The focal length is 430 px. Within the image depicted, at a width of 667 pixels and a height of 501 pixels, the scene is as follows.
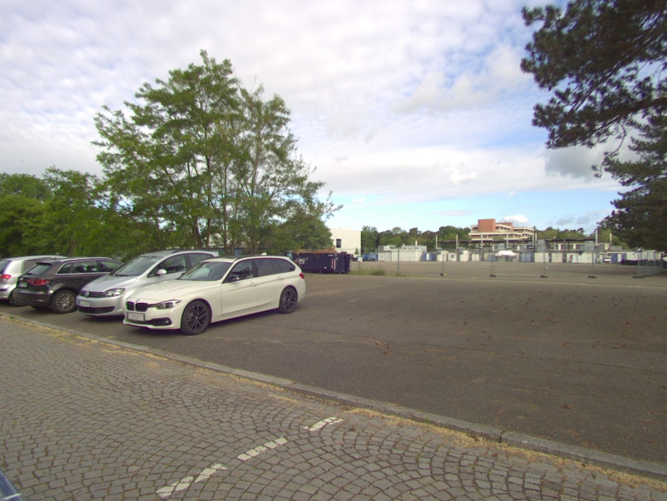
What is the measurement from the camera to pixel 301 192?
2314 cm

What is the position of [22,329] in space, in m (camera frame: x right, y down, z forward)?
(-6.76, 1.66, 9.01)

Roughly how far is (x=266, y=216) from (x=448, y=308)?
477 inches

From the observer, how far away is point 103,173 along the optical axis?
2003 cm

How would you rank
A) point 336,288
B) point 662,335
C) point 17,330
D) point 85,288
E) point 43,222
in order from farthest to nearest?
point 43,222, point 336,288, point 85,288, point 17,330, point 662,335

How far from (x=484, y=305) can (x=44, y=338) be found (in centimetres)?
998

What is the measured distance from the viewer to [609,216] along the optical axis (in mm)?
40095

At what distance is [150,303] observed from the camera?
25.7 feet

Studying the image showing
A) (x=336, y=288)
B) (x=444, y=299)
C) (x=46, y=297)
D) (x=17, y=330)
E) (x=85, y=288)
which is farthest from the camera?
(x=336, y=288)

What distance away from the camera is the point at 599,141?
9.36 metres

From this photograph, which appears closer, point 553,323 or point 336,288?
point 553,323

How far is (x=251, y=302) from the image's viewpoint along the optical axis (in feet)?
30.6

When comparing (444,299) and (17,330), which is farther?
(444,299)

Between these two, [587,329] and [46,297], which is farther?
[46,297]

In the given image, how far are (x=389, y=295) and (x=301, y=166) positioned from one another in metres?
12.1

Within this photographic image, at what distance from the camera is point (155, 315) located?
7.72 m

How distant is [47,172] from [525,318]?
1769cm

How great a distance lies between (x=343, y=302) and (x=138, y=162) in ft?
32.6

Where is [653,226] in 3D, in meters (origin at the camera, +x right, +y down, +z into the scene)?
(27.48, -2.02, 37.89)

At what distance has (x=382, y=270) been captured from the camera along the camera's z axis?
32.6 meters

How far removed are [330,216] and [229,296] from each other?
1269 cm

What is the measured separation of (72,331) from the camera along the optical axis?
880 centimetres

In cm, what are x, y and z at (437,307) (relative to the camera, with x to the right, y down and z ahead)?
(266, 142, 1110)
